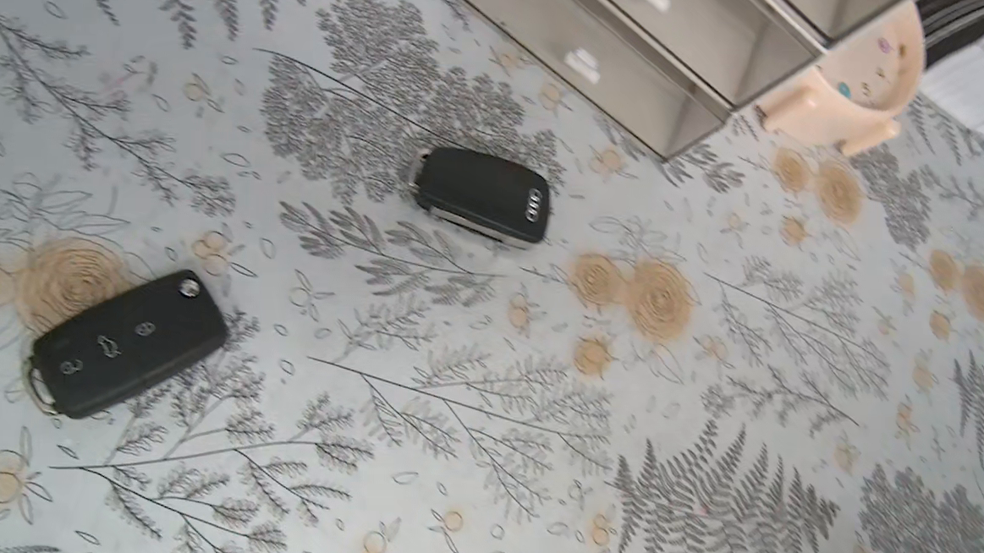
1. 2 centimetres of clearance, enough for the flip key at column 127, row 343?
no
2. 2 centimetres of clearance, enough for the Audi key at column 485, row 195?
no
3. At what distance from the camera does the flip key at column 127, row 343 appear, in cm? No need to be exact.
21 centimetres
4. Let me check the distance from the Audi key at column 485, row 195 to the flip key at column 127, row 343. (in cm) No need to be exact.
16 centimetres
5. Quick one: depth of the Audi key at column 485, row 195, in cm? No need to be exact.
27 centimetres
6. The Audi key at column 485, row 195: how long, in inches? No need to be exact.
3 inches
